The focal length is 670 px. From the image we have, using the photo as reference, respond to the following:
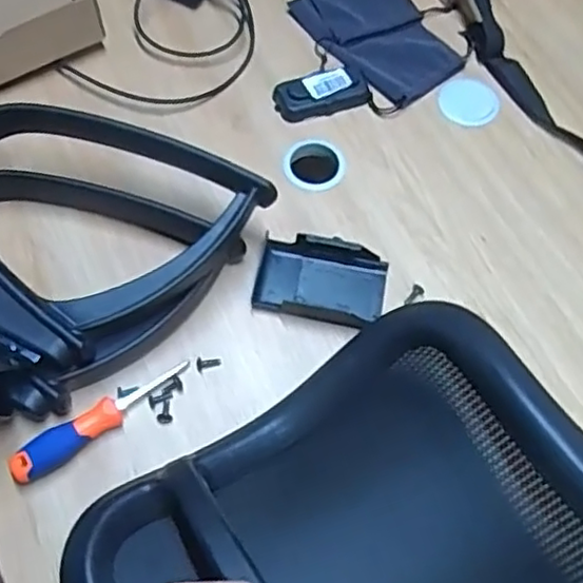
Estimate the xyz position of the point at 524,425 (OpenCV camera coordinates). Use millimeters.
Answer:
(168, 98, 521)

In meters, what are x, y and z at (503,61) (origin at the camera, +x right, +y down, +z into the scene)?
(0.249, -0.276, 0.832)

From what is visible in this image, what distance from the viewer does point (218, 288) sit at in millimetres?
695

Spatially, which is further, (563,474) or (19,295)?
(19,295)

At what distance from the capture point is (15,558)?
56.0cm

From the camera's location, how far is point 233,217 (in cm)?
64.5

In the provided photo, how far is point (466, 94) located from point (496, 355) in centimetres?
40.1

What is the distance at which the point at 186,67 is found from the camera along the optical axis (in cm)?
81.7

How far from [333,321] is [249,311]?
86 mm

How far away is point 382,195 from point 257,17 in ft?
0.979

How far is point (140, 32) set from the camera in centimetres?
80.7

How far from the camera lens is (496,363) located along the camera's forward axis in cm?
53.5

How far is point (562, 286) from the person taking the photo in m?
0.729

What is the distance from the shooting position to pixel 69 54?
79.0 cm

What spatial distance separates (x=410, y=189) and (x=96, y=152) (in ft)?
1.124

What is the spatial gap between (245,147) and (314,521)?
41.5 centimetres

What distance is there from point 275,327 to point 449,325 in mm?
187

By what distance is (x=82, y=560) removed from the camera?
496 millimetres

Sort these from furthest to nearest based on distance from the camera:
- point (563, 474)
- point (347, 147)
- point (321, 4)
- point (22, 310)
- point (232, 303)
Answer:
point (321, 4) > point (347, 147) > point (232, 303) > point (22, 310) > point (563, 474)

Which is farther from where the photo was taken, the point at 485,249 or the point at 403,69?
the point at 403,69

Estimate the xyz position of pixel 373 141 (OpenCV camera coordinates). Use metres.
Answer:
(0.092, -0.174, 0.788)

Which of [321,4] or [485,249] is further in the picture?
[321,4]

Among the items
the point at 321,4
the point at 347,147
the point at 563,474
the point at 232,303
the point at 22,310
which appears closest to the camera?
the point at 563,474
